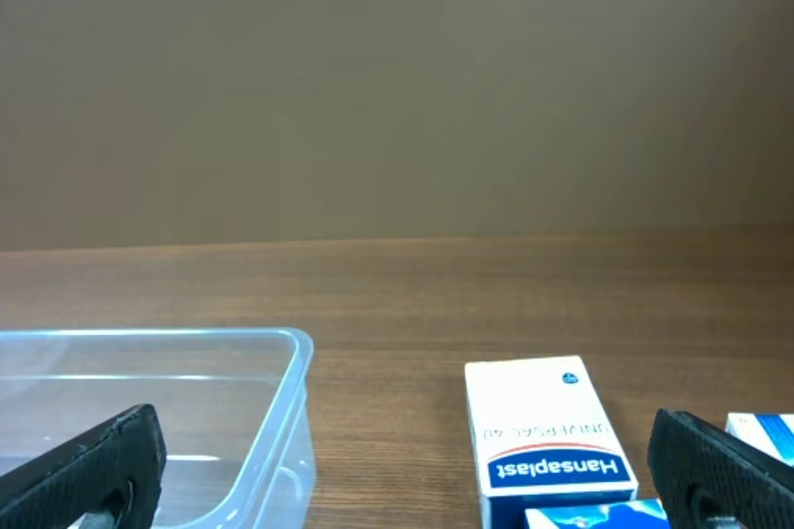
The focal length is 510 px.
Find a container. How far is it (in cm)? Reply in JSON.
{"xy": [22, 387], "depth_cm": 31.8}
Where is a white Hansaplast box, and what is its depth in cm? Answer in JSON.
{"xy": [552, 460], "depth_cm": 27.3}
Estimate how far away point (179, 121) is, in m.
0.590
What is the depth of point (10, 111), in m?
0.595
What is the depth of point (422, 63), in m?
0.547
